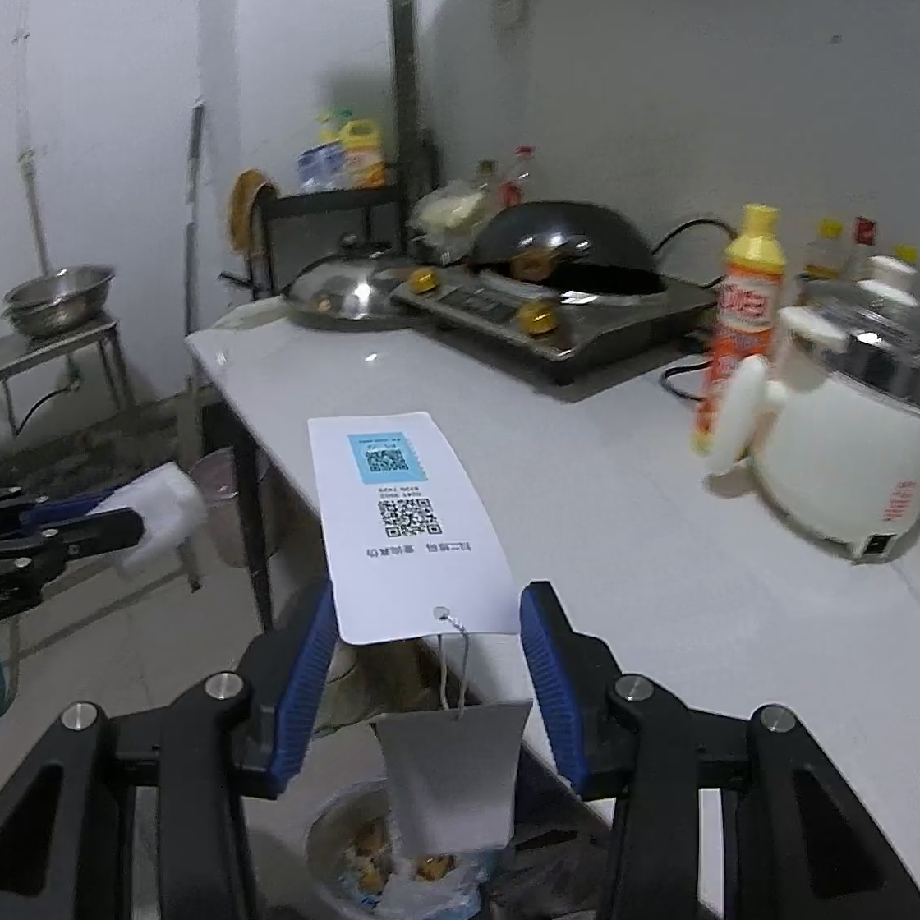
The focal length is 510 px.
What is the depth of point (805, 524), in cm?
31.9
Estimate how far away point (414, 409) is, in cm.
52.4
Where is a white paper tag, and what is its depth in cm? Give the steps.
Position in the image: (411, 525)
Endpoints: (323, 538), (489, 515)
Span in the image = √((489 − 323)² + (538 − 515)²) = 168 px
Real span ≈ 4.9 cm
Depth = focal length × real span / span in the image = 510 × 4.9 / 168 = 14.9 cm
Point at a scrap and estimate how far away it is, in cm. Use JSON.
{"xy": [162, 512], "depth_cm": 22.5}
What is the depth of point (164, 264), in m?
1.370
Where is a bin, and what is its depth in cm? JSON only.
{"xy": [386, 862], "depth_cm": 54.3}
